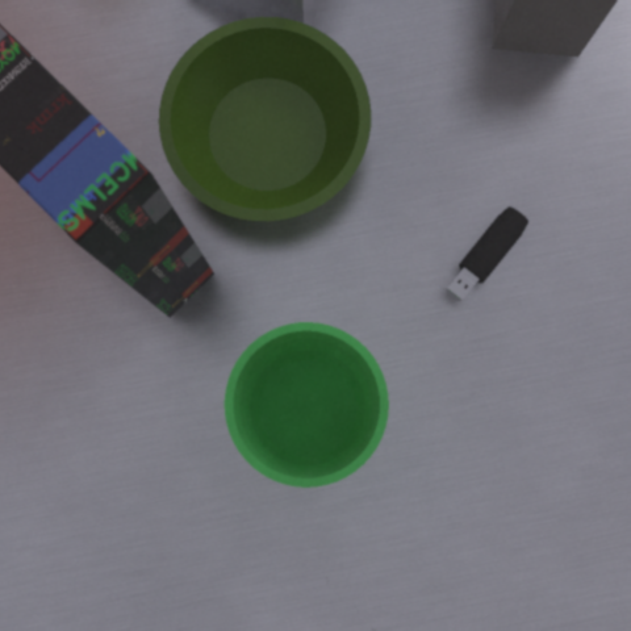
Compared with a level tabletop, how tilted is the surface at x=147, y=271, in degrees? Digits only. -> 90
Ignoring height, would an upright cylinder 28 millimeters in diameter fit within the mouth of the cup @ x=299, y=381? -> yes
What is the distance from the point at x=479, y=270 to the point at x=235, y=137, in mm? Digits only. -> 120
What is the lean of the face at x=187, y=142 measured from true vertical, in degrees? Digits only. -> 34
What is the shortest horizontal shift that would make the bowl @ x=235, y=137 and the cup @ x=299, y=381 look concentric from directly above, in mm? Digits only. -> 121
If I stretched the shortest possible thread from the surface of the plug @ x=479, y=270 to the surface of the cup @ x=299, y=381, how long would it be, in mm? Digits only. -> 52
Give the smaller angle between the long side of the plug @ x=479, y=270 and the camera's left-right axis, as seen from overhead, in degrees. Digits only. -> 51
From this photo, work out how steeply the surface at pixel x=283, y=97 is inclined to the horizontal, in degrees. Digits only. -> 0
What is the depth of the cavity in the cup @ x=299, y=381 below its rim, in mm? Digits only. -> 57
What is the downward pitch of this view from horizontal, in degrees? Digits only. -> 82
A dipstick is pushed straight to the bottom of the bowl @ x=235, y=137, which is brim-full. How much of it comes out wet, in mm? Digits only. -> 20
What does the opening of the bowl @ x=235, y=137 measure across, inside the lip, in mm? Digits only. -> 79
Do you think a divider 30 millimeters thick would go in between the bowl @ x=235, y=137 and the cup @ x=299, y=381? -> yes
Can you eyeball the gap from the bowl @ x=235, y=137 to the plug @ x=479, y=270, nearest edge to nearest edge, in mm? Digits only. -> 60
